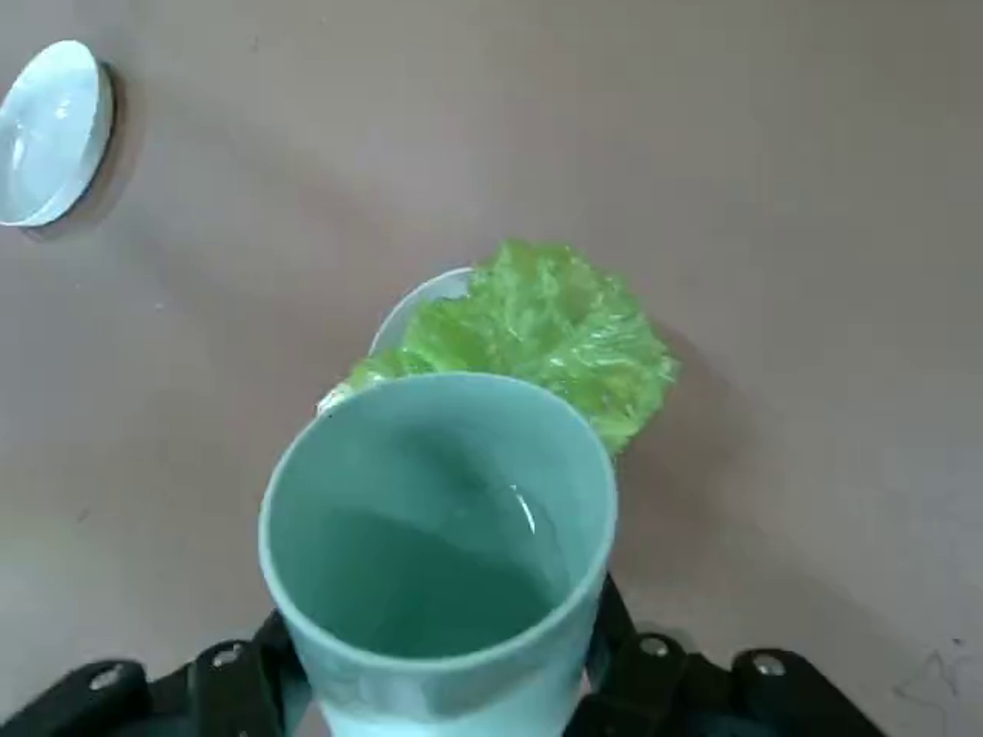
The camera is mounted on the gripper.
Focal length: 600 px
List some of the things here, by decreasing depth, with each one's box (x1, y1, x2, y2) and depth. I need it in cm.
white bowl: [0, 40, 114, 227], 55.7 cm
white bowl: [369, 267, 473, 355], 29.1 cm
green lettuce leaf: [323, 240, 679, 453], 25.1 cm

